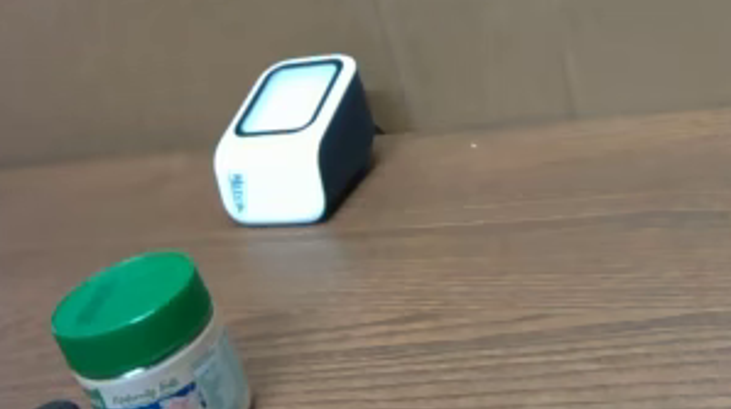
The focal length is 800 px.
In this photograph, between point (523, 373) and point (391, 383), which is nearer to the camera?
point (523, 373)

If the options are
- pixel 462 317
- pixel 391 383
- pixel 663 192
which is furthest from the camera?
pixel 663 192

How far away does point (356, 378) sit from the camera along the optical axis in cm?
42.3

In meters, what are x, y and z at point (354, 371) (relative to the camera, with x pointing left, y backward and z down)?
(0.004, -0.430, 0.087)

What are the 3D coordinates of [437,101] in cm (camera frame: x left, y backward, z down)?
(-6.4, -68.4, -8.9)

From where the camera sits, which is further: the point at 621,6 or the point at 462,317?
the point at 621,6

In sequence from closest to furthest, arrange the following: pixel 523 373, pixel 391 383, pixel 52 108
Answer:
pixel 523 373 → pixel 391 383 → pixel 52 108

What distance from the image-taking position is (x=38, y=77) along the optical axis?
881mm

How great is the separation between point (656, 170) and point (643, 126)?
78 millimetres

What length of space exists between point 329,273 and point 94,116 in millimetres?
450

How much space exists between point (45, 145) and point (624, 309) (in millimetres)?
720

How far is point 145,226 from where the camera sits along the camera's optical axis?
68.8 centimetres

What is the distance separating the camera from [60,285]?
63.3cm

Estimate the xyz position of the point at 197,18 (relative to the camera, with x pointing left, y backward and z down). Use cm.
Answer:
(14.8, -75.0, -17.0)

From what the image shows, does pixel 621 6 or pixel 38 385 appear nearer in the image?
pixel 38 385

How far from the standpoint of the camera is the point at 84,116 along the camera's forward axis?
88.2 centimetres

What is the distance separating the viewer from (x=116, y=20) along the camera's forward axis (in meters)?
0.795

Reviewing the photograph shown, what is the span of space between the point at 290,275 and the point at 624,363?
24.3 centimetres

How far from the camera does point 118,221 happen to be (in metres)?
0.710

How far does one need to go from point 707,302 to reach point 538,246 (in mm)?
120

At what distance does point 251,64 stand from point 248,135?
162 mm

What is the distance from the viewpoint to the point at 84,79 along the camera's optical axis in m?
0.854

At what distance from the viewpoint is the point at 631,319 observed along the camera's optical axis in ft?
1.286
